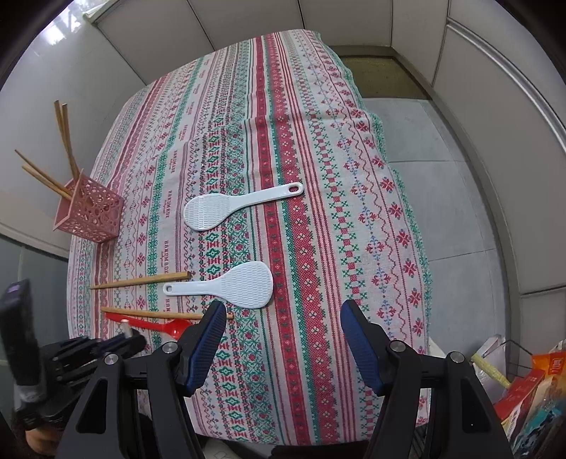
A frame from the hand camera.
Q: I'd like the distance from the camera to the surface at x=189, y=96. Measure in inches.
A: 13.0 in.
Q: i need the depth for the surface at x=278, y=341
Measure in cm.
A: About 19.1 cm.
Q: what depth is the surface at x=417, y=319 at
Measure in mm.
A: Around 169 mm.
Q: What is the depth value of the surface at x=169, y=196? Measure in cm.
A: I'd say 25.9 cm.
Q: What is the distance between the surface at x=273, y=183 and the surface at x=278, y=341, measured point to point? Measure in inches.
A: approx 6.4 in
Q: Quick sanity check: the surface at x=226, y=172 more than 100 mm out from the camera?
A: Yes
